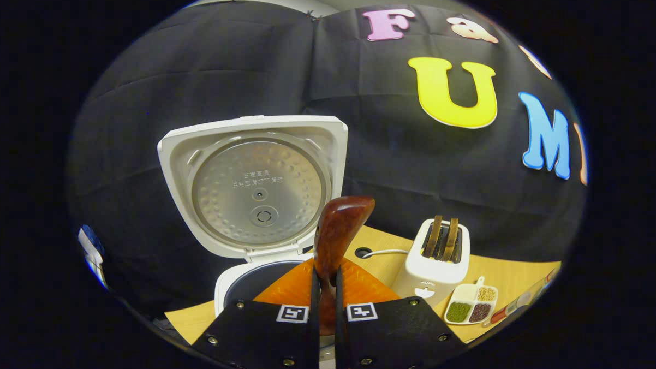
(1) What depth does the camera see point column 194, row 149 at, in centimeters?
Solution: The depth is 14.7 cm.
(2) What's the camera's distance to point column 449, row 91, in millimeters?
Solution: That's 424 mm.
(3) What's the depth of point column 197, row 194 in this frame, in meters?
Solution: Approximately 0.171 m.
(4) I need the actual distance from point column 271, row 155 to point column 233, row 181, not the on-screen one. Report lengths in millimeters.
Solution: That's roughly 58 mm.
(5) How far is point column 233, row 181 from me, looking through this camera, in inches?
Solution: It's about 7.4 in away.
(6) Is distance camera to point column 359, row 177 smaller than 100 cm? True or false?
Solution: True
